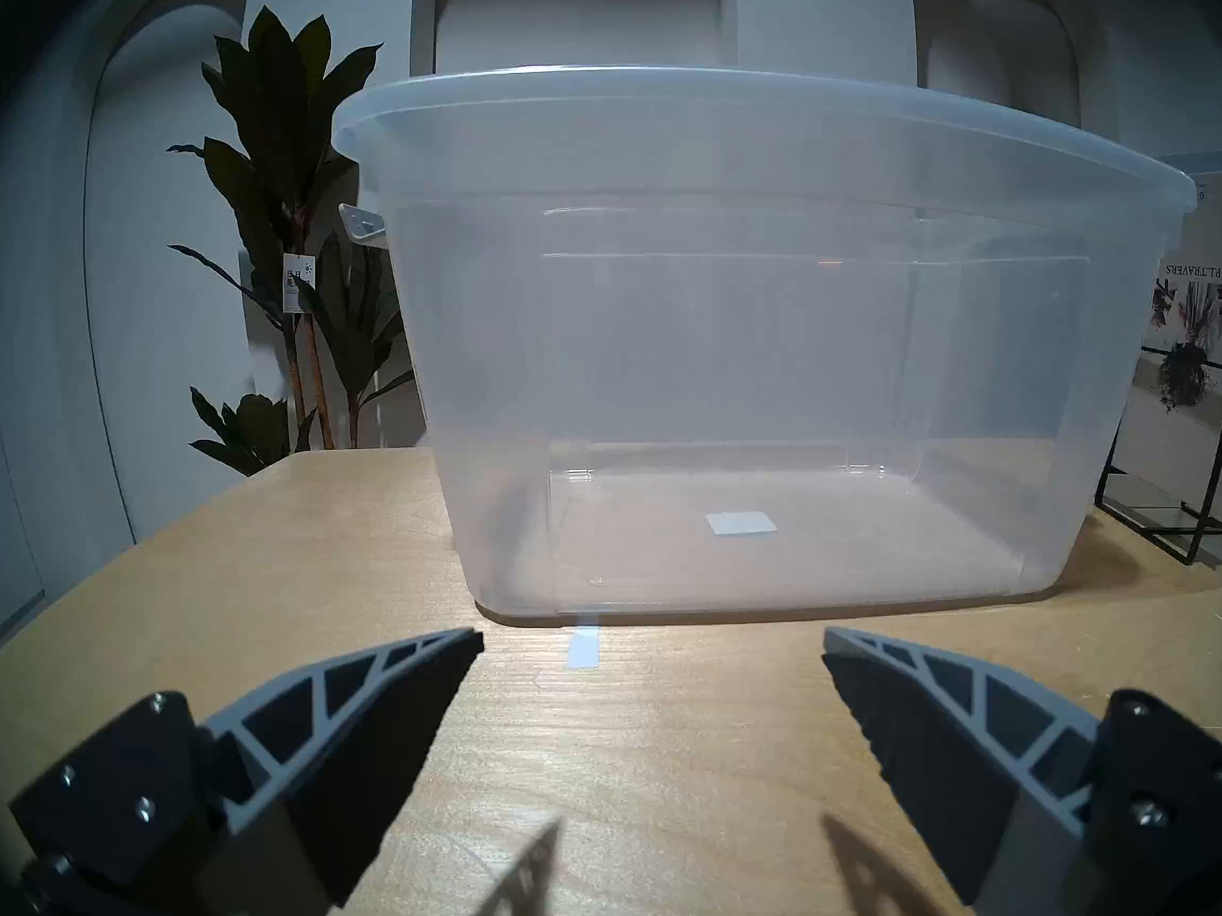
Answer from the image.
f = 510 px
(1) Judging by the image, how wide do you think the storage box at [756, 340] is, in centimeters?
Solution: 22.5
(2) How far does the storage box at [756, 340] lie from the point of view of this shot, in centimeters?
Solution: 19.9
